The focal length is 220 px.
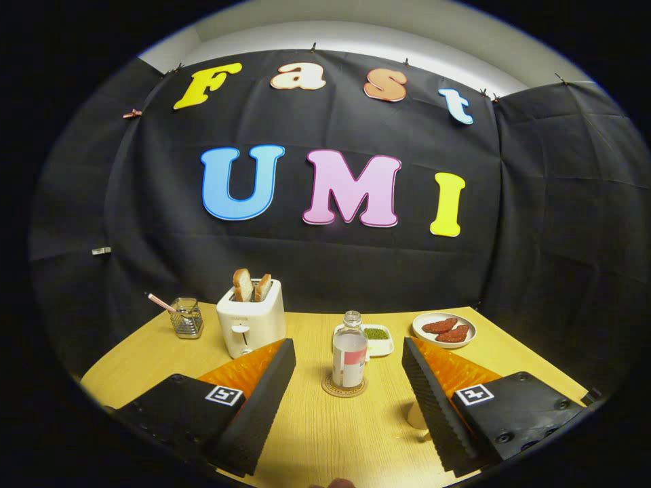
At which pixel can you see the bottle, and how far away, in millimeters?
(349, 351), 311 millimeters

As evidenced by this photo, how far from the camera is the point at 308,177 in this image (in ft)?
2.436

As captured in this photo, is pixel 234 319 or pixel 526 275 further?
pixel 526 275

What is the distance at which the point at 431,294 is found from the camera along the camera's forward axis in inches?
34.23

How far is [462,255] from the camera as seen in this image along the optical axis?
87.3 cm

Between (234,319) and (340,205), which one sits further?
(340,205)

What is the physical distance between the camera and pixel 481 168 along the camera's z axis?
0.839 metres

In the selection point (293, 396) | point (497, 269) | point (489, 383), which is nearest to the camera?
point (489, 383)

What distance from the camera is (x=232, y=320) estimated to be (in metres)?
0.384

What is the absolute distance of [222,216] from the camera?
0.715 metres

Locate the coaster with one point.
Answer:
[342,392]

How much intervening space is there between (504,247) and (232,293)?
3.923 ft

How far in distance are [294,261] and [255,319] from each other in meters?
0.392

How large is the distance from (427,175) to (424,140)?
7.52 inches

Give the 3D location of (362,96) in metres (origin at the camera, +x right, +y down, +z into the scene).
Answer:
(0.128, -0.722, 0.733)

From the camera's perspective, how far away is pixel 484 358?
1.267ft

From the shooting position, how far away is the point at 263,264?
75.7 cm

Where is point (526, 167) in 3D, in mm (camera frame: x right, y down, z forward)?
(1014, -487, 722)

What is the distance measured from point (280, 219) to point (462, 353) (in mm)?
730
